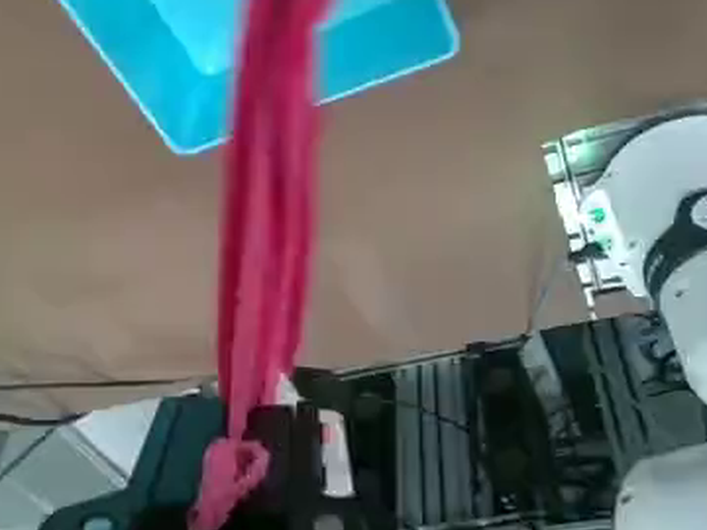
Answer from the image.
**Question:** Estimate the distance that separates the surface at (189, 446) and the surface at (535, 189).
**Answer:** 0.662m.

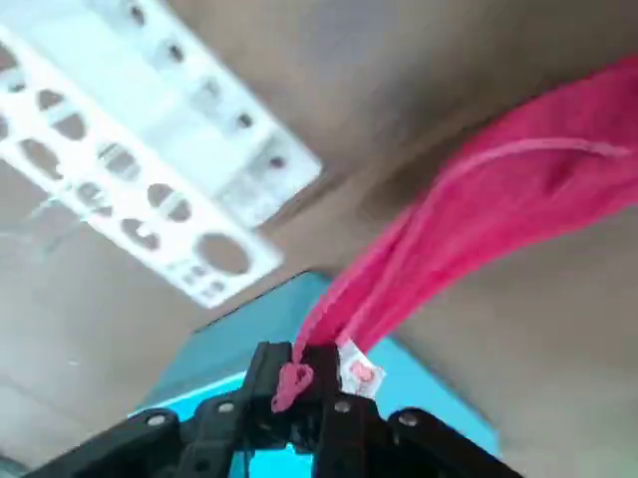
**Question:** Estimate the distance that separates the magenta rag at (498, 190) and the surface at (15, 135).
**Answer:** 0.245m.

